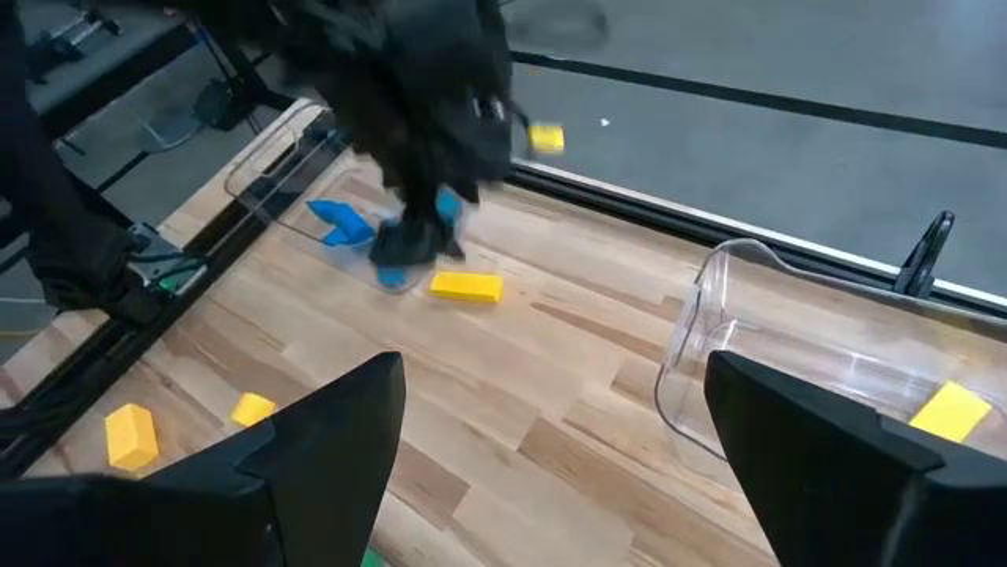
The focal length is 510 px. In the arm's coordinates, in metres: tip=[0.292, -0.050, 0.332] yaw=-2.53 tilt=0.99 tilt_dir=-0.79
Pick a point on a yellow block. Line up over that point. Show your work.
Yellow block: pixel (949, 410)
Going straight down, the gripper lands at: (644, 564)
Offset right in the picture ≈ 0.237 m
Offset up in the picture ≈ 0.092 m
Picture right, in the arm's axes = (cos(yaw), sin(yaw)) = (cos(-2.53), sin(-2.53)) = (-0.819, -0.574)
Picture up, in the arm's axes = (-sin(yaw), cos(yaw)) = (0.574, -0.819)
Move = offset right × picture right + offset up × picture up = 0.237 × (-0.819, -0.574) + 0.092 × (0.574, -0.819) = (-0.141, -0.211) m
New position = tip + move = (0.292, -0.050) + (-0.141, -0.211) = (0.151, -0.261) m
Length of the move = √((-0.141)² + (-0.211)²) = 0.254 m
Lined up before moving (within 0.02 m)? 0.254 ≥ 0.02, so no
